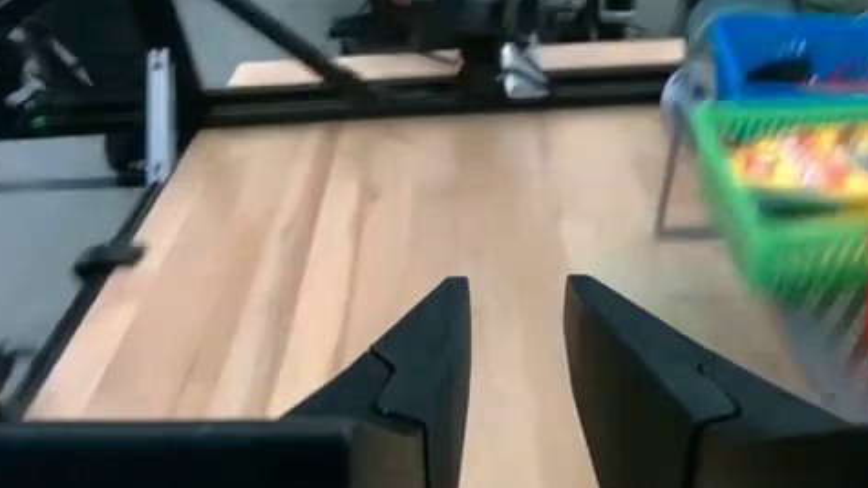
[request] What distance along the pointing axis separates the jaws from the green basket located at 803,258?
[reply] 0.16 meters in the pointing direction.
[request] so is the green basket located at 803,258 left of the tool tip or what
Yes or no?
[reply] no
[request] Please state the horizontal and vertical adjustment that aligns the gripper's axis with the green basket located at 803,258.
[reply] It's 0.15 meters right and 0.07 meters down.
